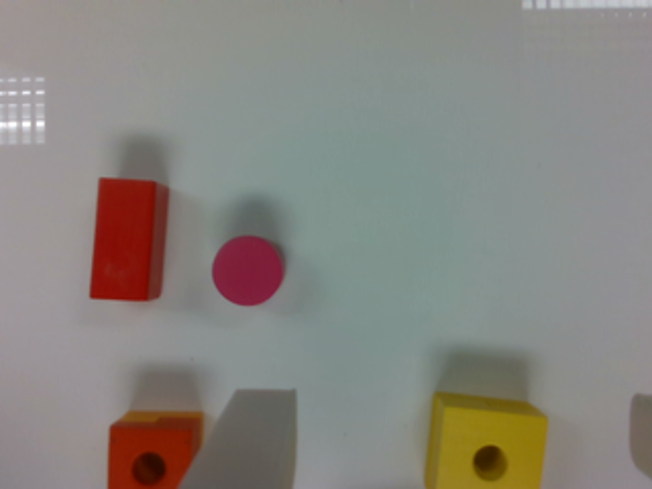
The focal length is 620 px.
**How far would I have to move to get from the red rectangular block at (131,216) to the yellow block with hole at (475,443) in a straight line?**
19.6 cm

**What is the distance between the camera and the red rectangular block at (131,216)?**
30.5 cm

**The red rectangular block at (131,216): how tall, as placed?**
2.6 cm

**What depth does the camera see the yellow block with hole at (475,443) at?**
29.3 cm

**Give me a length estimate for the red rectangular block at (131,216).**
5.7 cm

